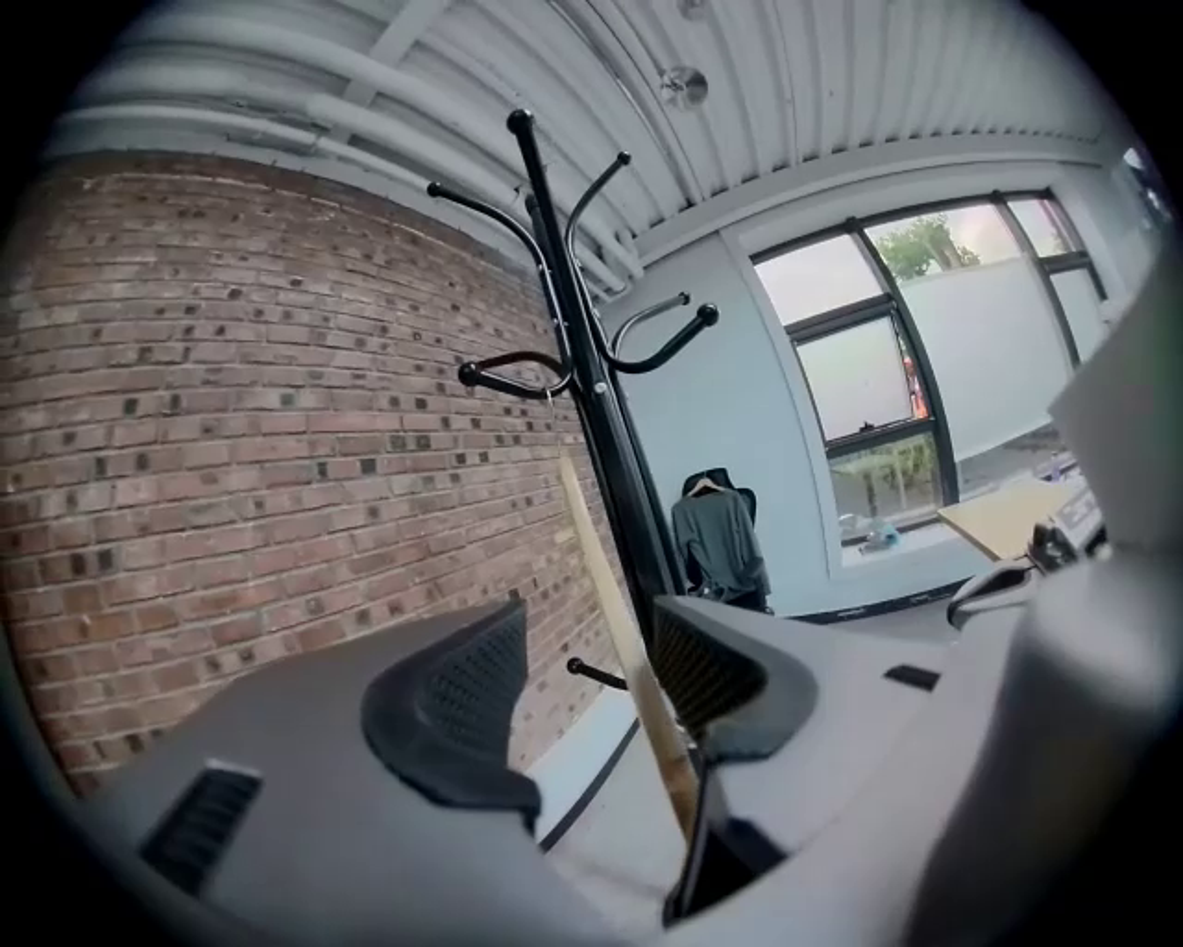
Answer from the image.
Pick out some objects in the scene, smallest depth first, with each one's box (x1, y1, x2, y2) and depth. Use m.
black coat rack: [427, 109, 719, 642]; 0.264 m
gray jacket: [671, 490, 769, 601]; 1.535 m

